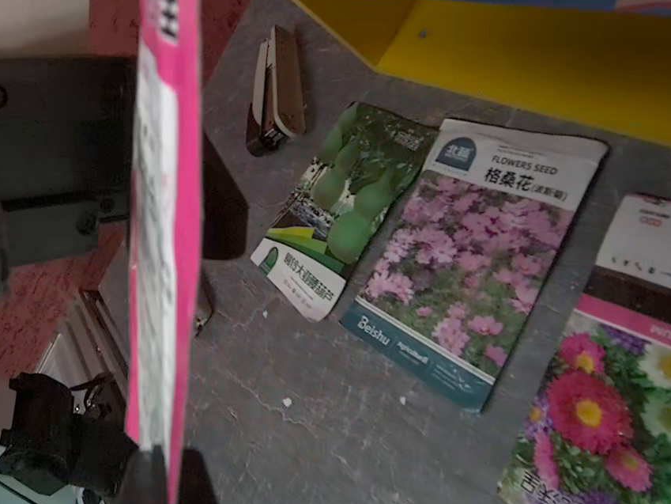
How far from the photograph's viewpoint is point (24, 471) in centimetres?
43.7

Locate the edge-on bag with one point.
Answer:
(163, 209)

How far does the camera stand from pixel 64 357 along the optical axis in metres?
0.730

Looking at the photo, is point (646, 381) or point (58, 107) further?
point (646, 381)

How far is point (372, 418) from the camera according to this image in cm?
41.2

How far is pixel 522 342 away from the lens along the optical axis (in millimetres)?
373

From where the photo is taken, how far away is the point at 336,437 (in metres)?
0.423

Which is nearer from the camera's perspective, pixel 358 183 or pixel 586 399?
pixel 586 399

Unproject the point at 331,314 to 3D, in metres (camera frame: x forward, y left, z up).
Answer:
(0.463, 0.009, -0.045)

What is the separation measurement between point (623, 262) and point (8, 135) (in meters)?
0.323

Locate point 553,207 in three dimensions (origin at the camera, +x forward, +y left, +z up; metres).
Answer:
(0.381, -0.123, 0.029)

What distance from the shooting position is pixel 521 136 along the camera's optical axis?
0.410 metres

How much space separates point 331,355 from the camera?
449 mm

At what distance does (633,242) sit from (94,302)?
0.672 metres

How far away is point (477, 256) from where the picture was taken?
0.400m

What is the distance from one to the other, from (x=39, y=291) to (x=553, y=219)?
68.6 centimetres

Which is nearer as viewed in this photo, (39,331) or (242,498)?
(242,498)

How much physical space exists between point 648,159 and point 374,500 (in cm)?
25.0
